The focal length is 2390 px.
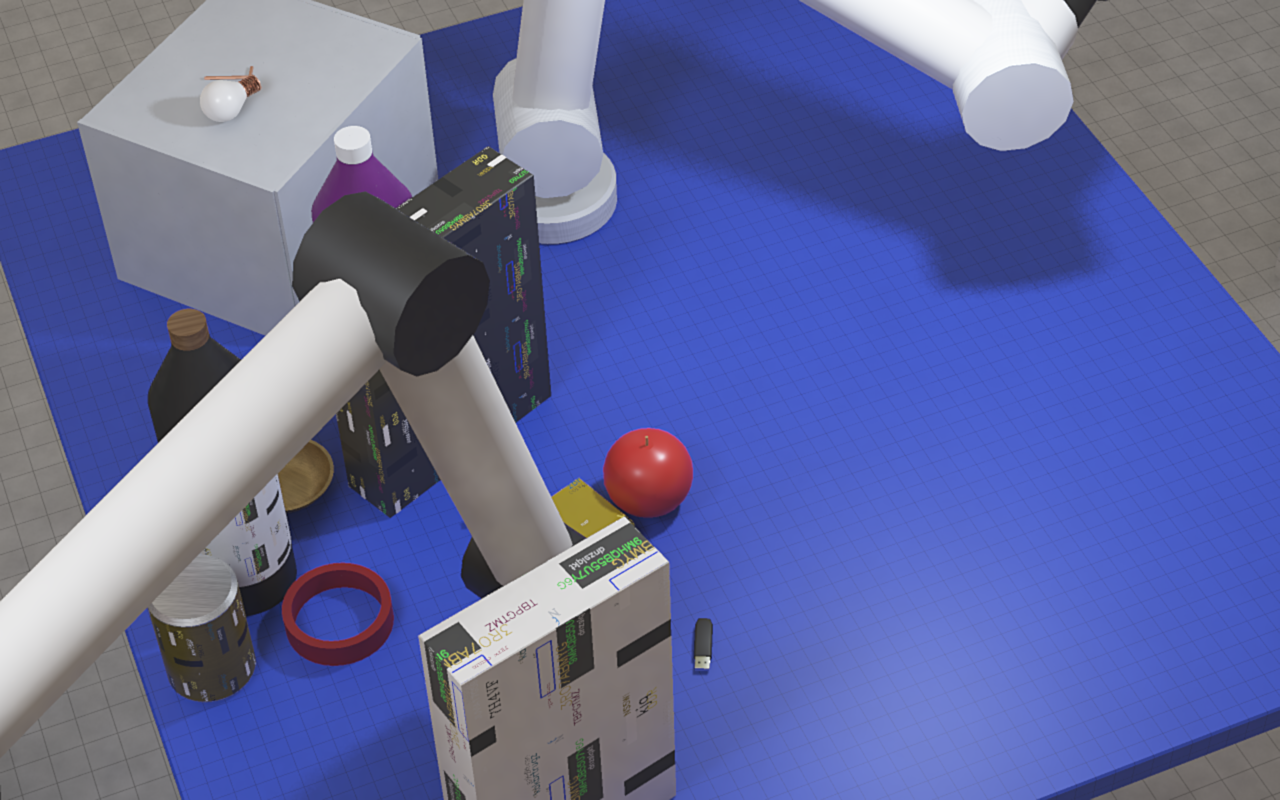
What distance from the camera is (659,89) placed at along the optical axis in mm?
2504

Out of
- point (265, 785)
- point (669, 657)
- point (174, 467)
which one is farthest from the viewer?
point (265, 785)

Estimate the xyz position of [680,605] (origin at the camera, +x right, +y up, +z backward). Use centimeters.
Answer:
(3.4, -17.5, -203.3)

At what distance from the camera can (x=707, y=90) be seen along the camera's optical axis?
250.1 cm

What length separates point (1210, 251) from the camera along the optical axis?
3.531 metres

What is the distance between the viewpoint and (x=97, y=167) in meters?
2.218

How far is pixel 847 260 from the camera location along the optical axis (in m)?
2.318

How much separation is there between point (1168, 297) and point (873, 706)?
56.4cm

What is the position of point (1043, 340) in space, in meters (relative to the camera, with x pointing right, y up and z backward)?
(0.378, 0.056, -2.236)

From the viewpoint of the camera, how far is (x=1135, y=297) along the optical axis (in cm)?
227.2

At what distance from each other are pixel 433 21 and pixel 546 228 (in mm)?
1717

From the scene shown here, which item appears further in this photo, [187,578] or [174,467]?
[187,578]

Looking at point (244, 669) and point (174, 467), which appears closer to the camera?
point (174, 467)

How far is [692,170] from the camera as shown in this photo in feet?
7.922

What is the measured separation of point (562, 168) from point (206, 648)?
621 millimetres

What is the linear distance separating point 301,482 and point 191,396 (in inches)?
11.44

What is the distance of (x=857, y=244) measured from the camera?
2333mm
